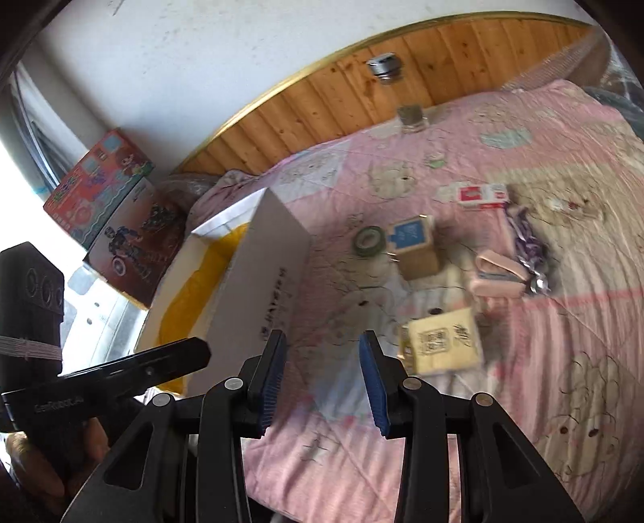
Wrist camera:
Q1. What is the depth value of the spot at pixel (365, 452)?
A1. Its depth is about 184 millimetres.

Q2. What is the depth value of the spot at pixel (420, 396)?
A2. Its depth is about 69 millimetres.

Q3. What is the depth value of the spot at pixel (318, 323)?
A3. Its depth is about 310 millimetres.

